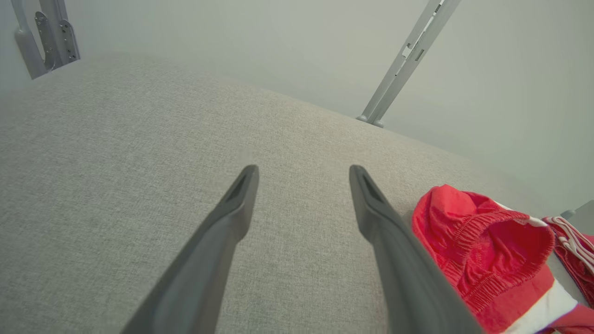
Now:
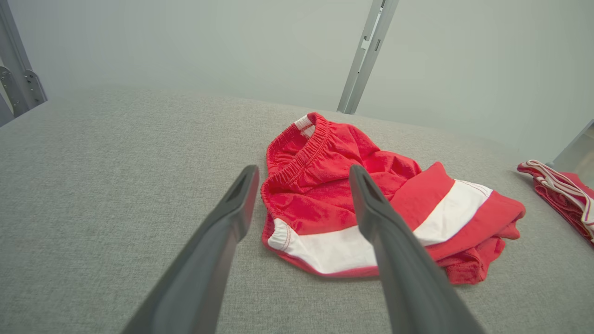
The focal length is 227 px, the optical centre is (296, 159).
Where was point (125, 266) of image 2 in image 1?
[122, 268]
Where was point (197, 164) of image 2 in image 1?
[211, 164]
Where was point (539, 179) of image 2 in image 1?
[561, 239]
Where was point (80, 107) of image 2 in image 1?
[104, 76]
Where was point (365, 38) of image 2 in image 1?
[409, 45]
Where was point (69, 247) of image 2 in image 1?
[70, 237]
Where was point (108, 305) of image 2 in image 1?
[99, 308]
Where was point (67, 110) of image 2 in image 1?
[91, 77]
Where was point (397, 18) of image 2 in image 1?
[448, 30]
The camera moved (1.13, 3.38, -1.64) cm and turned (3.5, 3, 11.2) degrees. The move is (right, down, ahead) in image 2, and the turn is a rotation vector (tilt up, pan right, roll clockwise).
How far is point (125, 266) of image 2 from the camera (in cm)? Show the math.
Match in image 1: (122, 268)
Lens distortion: small
Without the rotation = (122, 268) rotated by (-3.5, -3, -11.2) degrees = (124, 327)
Disparity in y = 327 - 266 = 61 px
Pixels from centre = 327 - 159 = 168 px
Depth = (focal length * move down - pixels from centre * move ahead) / disparity = (227 * 3.38 - 168 * (-1.64)) / 61 = (767.26 - (-275.52)) / 61 = 1042.78 / 61 = 17.1 cm
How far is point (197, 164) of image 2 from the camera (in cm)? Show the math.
Match in image 1: (211, 164)
Lens distortion: small
Without the rotation = (211, 164) rotated by (-3.5, -3, -11.2) degrees = (201, 196)
Disparity in y = 196 - 164 = 32 px
Pixels from centre = 196 - 159 = 37 px
Depth = (focal length * move down - pixels from centre * move ahead) / disparity = (227 * 3.38 - 37 * (-1.64)) / 32 = (767.26 - (-60.68)) / 32 = 827.94 / 32 = 25.9 cm
